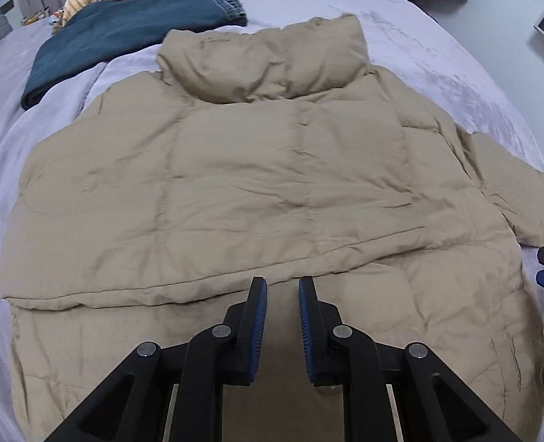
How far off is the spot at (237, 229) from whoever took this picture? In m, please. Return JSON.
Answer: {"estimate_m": 0.149}
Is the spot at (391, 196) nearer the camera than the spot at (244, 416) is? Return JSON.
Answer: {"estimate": false}
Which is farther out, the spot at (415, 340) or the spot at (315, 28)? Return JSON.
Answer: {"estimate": "spot at (315, 28)"}
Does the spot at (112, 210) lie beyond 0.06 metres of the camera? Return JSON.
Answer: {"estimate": true}
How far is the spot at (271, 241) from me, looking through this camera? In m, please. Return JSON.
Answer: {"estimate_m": 0.150}
